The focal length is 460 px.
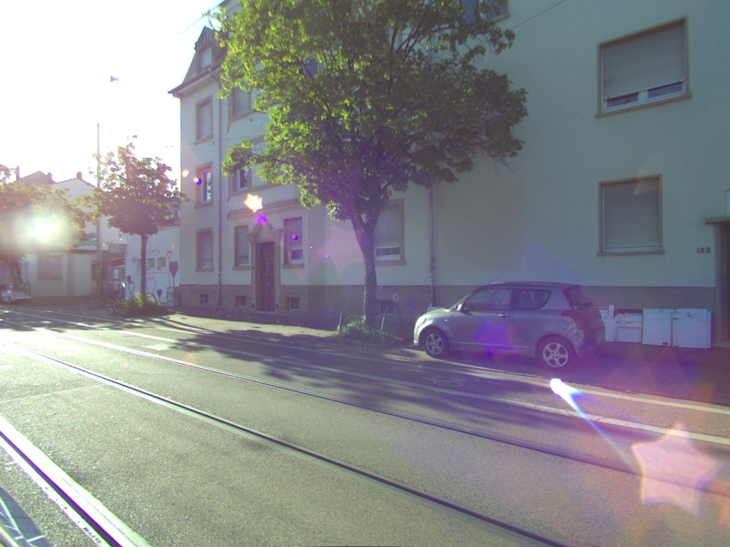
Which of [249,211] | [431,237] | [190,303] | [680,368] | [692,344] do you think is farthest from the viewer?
[190,303]

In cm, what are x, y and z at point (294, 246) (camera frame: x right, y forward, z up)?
(-276, 1762, 101)

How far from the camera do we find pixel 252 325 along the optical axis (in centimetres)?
1660

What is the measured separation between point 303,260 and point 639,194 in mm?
10795

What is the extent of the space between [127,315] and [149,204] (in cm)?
590

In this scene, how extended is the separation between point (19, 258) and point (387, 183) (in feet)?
131

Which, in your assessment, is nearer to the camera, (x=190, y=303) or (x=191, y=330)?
(x=191, y=330)

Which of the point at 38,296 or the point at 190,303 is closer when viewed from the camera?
the point at 190,303

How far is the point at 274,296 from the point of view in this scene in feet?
60.9

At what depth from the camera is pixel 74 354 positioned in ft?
32.4

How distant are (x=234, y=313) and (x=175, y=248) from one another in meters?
6.93

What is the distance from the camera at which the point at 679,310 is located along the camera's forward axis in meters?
9.63

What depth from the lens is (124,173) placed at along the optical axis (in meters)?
20.4

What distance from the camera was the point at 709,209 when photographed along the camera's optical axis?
930 centimetres

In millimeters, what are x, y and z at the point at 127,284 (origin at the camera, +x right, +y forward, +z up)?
(-14707, 27957, -643)

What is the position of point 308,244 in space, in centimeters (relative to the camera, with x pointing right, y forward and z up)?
(-209, 1675, 106)

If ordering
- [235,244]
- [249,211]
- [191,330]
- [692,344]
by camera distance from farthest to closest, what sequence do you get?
[235,244] > [249,211] > [191,330] > [692,344]

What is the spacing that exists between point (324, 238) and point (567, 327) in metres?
10.4

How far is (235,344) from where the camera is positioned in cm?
1171

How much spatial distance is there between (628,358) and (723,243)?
3.10 metres

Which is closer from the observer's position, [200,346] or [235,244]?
[200,346]

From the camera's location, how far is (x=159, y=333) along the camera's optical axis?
568 inches

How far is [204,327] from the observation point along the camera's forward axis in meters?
16.4
